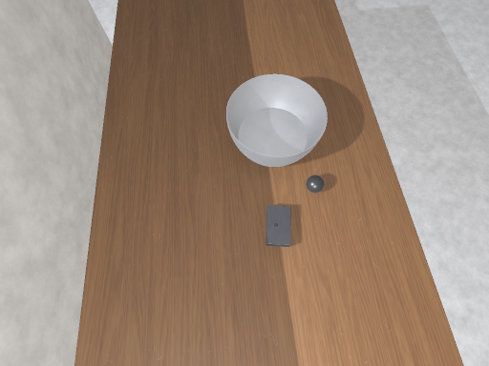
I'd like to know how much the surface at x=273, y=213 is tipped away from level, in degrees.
0
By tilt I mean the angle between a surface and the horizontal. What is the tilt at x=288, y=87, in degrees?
81
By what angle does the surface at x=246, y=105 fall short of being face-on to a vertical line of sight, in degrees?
70
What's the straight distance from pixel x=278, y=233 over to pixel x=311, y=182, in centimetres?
13.1
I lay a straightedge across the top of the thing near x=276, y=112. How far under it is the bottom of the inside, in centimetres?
9.1
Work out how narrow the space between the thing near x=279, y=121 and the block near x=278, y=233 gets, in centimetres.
8.8
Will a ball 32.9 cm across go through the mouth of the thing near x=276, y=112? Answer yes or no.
No.
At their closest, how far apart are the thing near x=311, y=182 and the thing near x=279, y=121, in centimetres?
4.4
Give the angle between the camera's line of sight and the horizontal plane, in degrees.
67
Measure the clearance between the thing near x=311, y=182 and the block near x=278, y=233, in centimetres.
5.9
